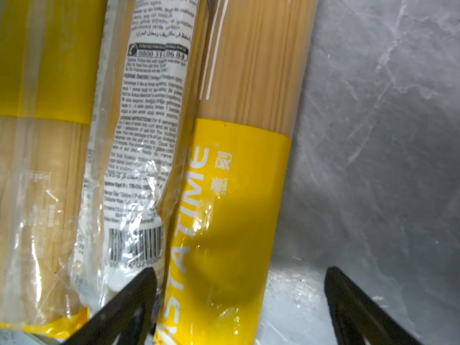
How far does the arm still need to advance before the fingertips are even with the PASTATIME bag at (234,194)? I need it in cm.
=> 3
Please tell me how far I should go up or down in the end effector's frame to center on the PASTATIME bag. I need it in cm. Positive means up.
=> 3
